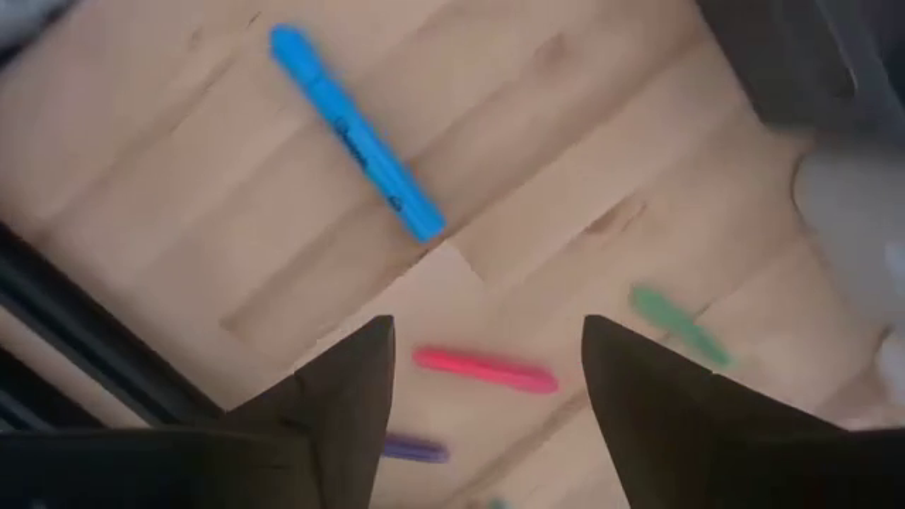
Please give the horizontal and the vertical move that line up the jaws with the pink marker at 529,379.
Move 37 mm to the right and 109 mm down.
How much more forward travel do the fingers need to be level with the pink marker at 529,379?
The pink marker at 529,379 is 135 mm ahead.
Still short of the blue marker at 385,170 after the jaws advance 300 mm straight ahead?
nope
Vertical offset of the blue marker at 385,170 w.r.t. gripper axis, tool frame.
Just 17 mm up.
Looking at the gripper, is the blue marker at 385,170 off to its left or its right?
From what I can see, left.
